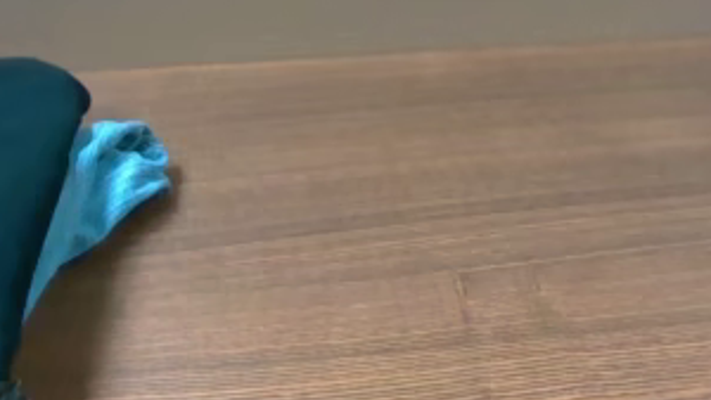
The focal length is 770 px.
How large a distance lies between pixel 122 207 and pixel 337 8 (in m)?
0.256

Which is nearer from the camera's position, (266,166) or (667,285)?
(667,285)

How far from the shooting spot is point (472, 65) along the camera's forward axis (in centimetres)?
58.4

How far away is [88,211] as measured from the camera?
1.315ft

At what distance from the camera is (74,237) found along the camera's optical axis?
0.396 metres

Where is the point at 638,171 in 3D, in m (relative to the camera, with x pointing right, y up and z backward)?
(0.170, 0.017, -0.449)

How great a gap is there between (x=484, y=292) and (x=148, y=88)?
0.323 meters

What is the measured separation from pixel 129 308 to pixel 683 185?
30.9cm

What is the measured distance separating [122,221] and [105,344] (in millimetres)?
96

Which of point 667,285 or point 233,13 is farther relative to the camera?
point 233,13

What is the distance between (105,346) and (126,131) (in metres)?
0.137

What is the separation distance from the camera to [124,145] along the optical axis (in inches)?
17.38

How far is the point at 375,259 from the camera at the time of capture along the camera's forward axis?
397 mm

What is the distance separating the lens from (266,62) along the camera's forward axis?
0.603 meters

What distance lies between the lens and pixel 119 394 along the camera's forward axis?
13.06 inches

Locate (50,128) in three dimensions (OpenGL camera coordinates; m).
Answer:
(-0.153, 0.037, -0.400)

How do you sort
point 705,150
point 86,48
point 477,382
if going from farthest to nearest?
point 86,48 → point 705,150 → point 477,382

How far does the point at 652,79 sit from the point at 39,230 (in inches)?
16.77

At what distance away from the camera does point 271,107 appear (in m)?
0.541

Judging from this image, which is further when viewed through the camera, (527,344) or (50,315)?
(50,315)

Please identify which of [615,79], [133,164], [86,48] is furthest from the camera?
[86,48]

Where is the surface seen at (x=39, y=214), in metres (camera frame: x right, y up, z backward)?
(-0.136, -0.006, -0.345)

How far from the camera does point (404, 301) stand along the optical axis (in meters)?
0.368
